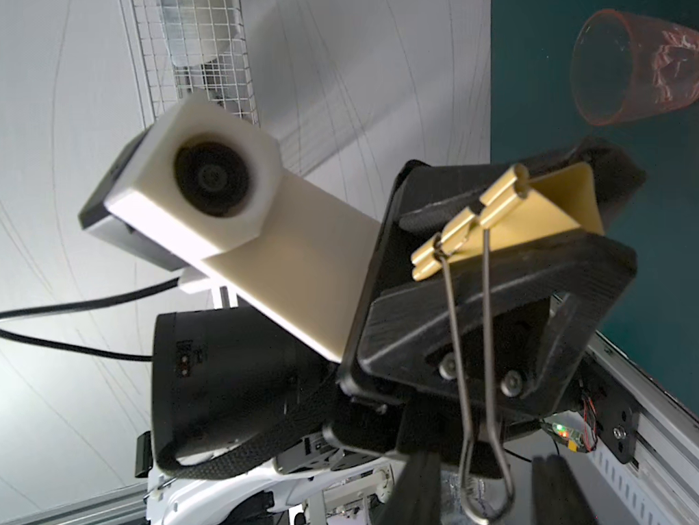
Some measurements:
1. the point at 509,28 further from lens than the point at 669,503
yes
2. which is nearer, the point at 683,347 or the point at 597,254
the point at 597,254
3. i need the depth for the point at 75,79
In inches, please.
23.4 inches
